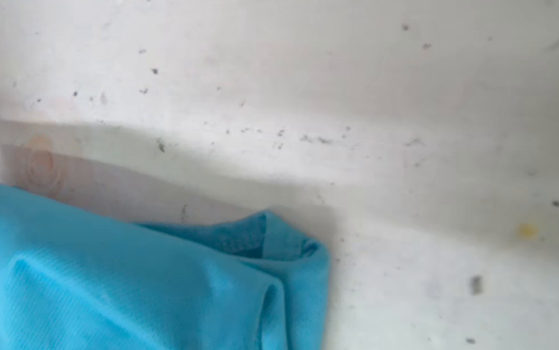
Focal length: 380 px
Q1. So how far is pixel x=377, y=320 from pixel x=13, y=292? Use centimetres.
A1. ~13.9 centimetres

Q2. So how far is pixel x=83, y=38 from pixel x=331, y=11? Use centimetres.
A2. ~11.5 centimetres

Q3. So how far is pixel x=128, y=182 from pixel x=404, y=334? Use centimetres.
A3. ~12.5 centimetres

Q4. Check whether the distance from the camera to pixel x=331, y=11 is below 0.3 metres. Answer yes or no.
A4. yes

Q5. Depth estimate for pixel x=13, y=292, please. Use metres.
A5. ~0.132 metres

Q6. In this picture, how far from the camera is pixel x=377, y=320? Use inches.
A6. ~5.8 inches

